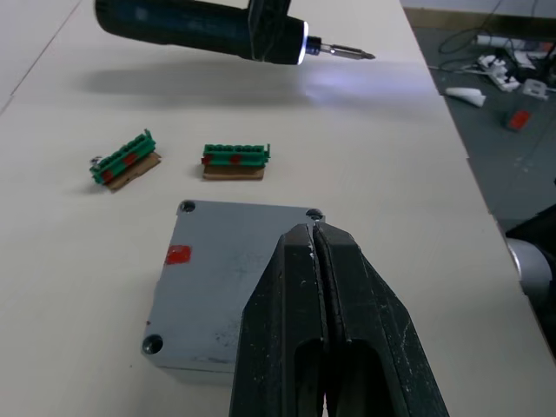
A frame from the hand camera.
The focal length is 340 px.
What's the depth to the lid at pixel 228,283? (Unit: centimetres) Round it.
14 centimetres.
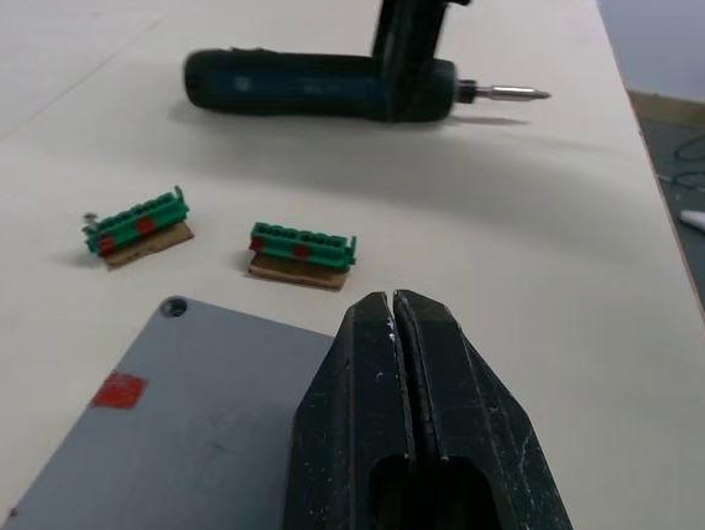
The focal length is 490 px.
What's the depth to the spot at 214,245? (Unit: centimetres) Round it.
23 centimetres.
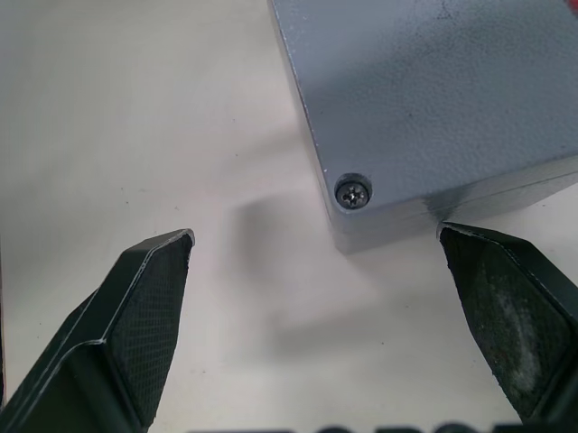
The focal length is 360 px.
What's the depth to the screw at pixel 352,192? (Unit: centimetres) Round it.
7 centimetres.
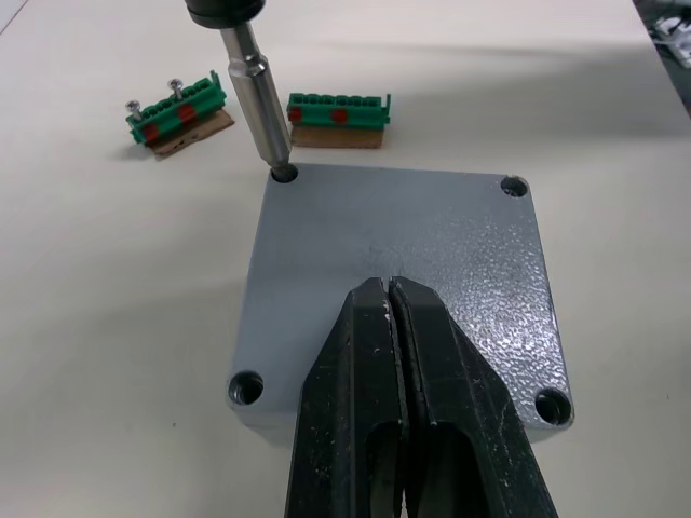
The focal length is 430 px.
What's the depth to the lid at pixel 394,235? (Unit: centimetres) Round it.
11 centimetres.
